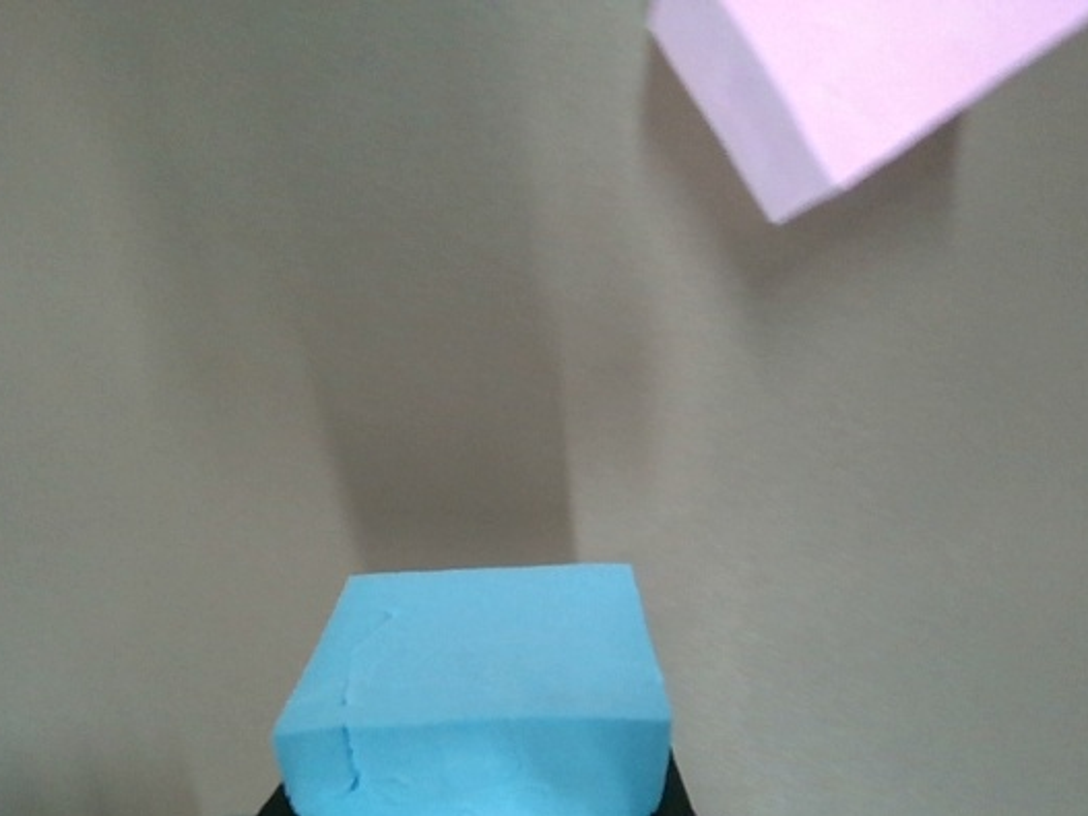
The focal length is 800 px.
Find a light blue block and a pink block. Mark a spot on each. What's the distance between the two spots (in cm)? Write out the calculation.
Light blue block: at (475, 724), depth: about 11.5 cm
Pink block: at (814, 91), depth: about 15.7 cm
Difference in the image plane: about 13.0 cm
Depth difference = 15.7 - 11.5 = 4.2 cm
Total distance = sqrt(difference in the image plane^2 + depth difference^2) = sqrt(13.0^2 + 4.2^2) = 13.7 cm
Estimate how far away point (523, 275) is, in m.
0.23
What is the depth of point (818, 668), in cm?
24.7
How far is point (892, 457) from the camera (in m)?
0.23
